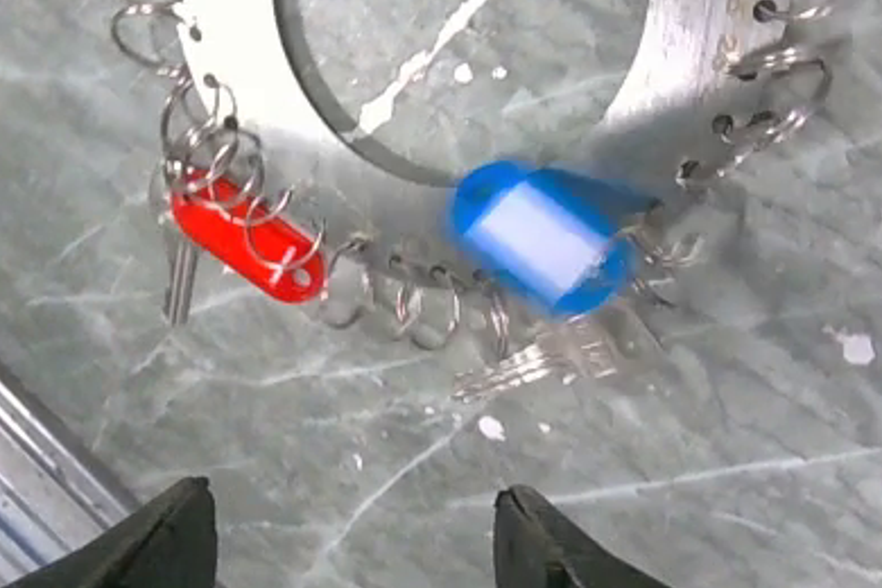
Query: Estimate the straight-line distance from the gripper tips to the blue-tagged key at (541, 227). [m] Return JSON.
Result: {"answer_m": 0.075}
